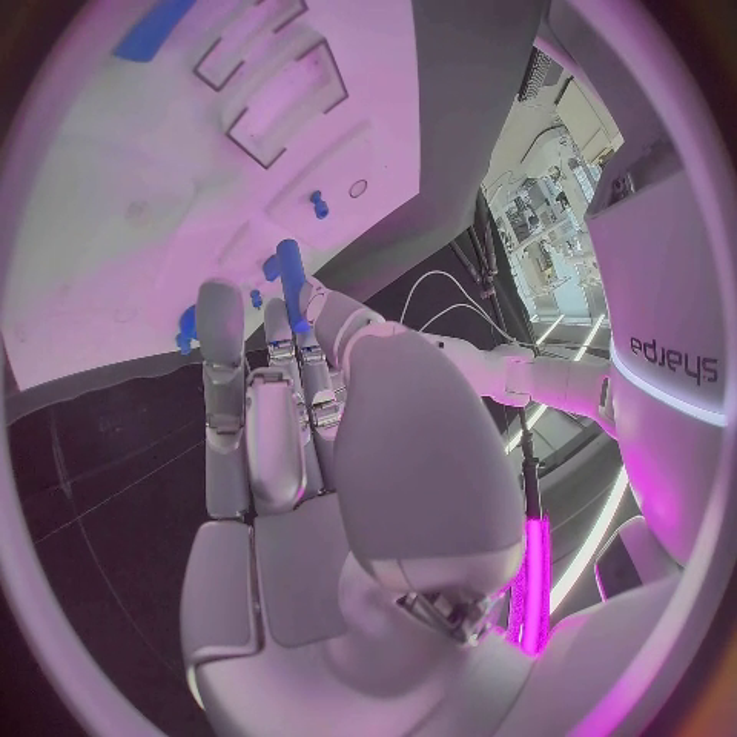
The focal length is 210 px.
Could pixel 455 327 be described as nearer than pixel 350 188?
No

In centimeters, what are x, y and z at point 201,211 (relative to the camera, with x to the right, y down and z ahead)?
(-11.9, -9.4, 11.0)

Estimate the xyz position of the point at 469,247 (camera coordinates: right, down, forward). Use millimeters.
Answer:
(409, -366, 676)

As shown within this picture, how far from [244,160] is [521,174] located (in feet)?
11.492

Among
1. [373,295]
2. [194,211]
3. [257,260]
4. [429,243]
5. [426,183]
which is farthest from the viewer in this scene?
[373,295]

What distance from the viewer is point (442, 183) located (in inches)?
10.51

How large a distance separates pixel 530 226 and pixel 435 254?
3.117 m

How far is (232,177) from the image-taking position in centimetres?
10.6

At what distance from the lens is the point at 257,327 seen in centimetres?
36.7

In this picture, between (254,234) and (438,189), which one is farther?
(438,189)

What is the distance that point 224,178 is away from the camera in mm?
103

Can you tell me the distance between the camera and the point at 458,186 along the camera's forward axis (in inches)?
11.64

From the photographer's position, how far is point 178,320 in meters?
0.189

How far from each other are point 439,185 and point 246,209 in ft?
0.937

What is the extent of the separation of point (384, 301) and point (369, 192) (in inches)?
19.26

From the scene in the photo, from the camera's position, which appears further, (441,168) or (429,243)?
(429,243)

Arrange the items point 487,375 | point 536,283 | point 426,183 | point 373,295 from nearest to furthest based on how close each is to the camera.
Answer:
point 426,183, point 487,375, point 373,295, point 536,283

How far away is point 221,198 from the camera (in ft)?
0.376

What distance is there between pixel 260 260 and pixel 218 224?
7.4cm

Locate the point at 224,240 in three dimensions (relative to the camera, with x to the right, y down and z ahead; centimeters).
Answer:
(-12.4, -9.3, 15.0)

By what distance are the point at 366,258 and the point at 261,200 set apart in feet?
0.912

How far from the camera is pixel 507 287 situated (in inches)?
51.01

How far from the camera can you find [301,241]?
0.225 meters
